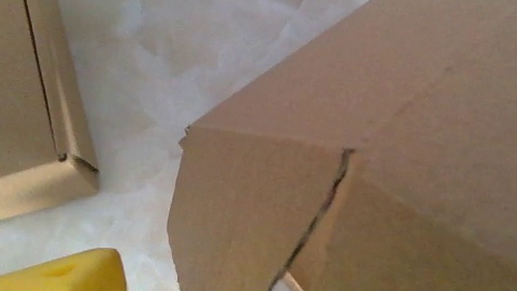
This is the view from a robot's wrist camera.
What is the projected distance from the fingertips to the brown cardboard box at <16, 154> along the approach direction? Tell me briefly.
8.9 cm or so.
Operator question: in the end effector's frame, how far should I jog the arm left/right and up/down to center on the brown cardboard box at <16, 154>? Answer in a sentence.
The alignment correction needed for the brown cardboard box at <16, 154> in gripper coordinates is 11.6 cm to the left and 2.5 cm down.
